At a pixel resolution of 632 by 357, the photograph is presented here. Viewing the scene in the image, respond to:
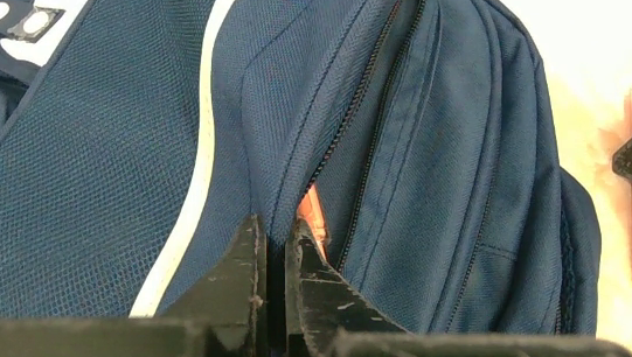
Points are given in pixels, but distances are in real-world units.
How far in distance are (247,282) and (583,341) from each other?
67 millimetres

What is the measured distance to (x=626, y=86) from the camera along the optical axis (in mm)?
357

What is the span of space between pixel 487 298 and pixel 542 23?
269mm

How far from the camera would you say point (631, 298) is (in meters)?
0.29

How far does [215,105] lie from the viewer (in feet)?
0.57

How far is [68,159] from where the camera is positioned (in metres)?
0.18

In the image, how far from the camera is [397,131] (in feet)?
0.68

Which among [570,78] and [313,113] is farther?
[570,78]

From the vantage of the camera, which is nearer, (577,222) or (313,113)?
(313,113)

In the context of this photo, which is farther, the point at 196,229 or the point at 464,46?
the point at 464,46

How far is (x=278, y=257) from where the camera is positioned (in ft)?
0.36

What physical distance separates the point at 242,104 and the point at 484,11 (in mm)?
132

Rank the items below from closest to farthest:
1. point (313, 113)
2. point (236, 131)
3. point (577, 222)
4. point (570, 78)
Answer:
point (313, 113) < point (236, 131) < point (577, 222) < point (570, 78)

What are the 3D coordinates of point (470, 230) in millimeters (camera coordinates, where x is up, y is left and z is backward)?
(-19, -56, -189)

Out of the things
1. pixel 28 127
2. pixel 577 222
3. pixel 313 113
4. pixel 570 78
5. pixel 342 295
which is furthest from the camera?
pixel 570 78

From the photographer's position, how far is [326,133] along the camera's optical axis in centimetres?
14.0

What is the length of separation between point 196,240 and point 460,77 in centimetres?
13.1

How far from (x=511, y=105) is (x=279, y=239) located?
0.455ft

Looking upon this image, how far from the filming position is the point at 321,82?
14.1 centimetres

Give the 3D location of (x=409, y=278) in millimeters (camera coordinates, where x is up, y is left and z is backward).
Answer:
(-36, -33, -186)

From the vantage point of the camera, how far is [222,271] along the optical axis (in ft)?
0.33

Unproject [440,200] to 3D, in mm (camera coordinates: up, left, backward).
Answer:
(-8, -47, -198)

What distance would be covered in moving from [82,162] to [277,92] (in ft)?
0.27
